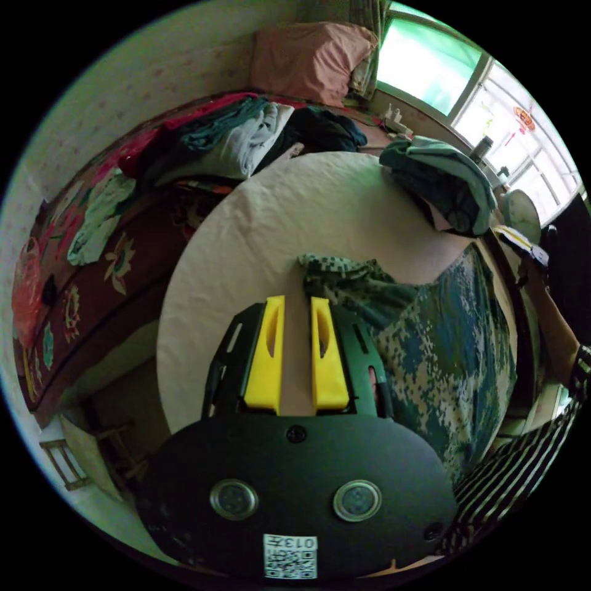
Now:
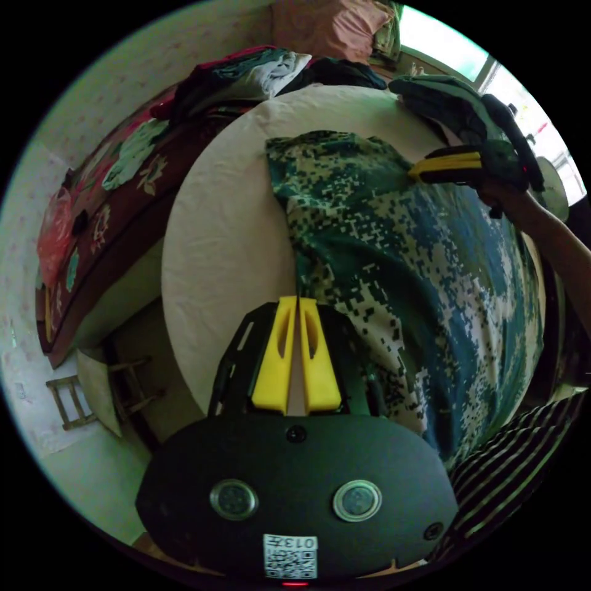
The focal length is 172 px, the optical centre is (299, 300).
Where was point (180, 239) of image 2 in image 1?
[181, 397]
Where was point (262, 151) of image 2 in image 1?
[249, 283]
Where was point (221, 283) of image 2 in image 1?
hidden
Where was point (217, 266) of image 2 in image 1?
hidden
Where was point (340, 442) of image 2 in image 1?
on the gripper
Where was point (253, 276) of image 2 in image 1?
hidden
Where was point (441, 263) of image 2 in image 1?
[422, 382]
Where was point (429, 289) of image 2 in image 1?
[412, 409]
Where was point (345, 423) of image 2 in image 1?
on the gripper
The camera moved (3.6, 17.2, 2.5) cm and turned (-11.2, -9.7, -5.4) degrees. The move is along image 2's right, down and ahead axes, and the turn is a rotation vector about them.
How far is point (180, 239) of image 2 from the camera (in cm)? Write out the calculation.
In image 1: (181, 397)
Lens distortion: too large to triangulate
Depth by eye ≈ 21.1 cm
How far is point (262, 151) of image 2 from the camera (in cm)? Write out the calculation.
In image 1: (249, 283)
Lens distortion: too large to triangulate
Depth by eye ≈ 22.2 cm
